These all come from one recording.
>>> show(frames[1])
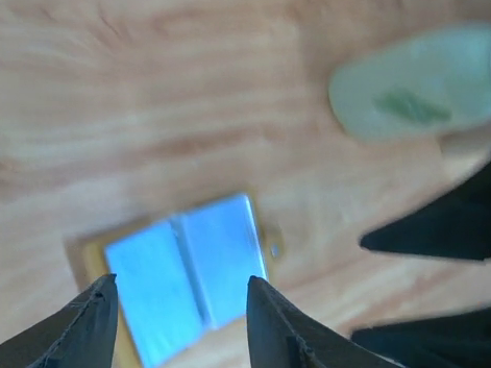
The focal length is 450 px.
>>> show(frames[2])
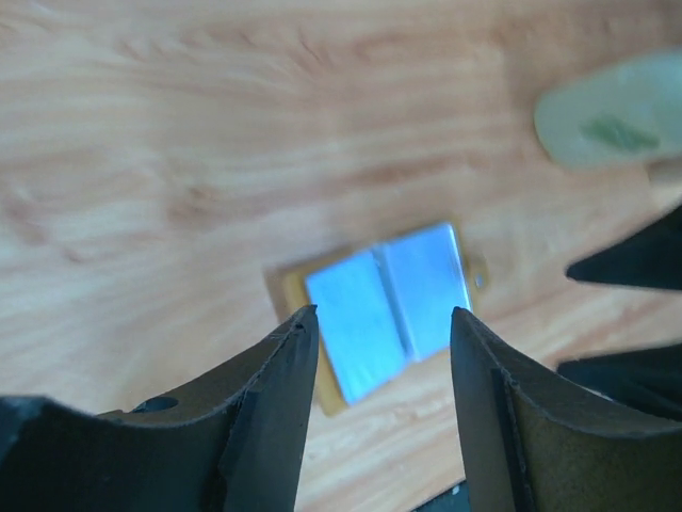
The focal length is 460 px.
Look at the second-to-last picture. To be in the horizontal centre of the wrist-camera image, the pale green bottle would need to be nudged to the left.
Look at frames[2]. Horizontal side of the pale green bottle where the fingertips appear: left
